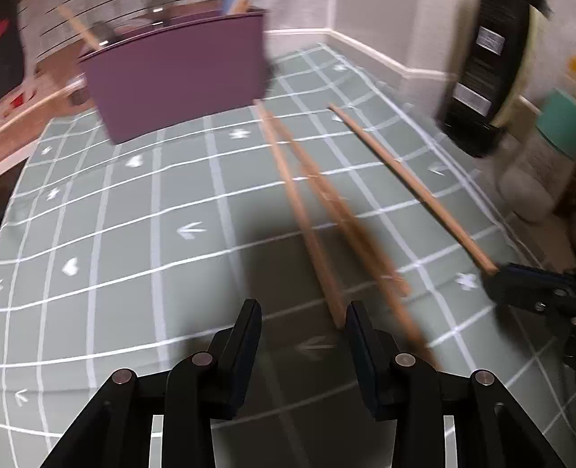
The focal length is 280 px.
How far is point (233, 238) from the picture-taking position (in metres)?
0.165

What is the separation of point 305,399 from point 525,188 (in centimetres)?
22.8

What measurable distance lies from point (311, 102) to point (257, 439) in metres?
0.295

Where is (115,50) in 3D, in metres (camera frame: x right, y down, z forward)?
(-0.154, -0.160, 0.164)

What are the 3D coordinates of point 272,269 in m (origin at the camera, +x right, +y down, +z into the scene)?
(-0.008, 0.020, 0.152)

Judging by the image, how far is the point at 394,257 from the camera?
15.4 cm

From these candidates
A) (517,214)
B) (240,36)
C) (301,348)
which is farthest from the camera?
(240,36)

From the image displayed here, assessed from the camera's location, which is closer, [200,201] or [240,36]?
[200,201]

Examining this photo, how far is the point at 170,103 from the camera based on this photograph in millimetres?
233

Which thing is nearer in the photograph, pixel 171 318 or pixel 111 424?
pixel 111 424

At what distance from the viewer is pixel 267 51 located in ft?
1.109

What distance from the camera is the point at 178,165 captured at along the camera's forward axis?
0.689 feet

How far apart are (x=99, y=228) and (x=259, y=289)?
13.4 centimetres

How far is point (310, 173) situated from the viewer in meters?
0.201

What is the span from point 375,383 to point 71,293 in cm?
18.4

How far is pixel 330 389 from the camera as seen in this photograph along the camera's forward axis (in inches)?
4.36

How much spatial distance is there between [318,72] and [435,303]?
0.304 metres

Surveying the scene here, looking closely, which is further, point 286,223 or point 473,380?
point 286,223

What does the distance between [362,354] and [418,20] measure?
0.938ft

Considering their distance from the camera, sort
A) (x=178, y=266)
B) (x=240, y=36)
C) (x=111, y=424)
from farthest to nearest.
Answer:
1. (x=240, y=36)
2. (x=178, y=266)
3. (x=111, y=424)

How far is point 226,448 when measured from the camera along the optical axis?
93mm

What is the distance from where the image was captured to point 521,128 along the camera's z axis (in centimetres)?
24.2

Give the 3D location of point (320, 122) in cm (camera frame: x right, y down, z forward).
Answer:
(3.0, -10.6, 24.5)
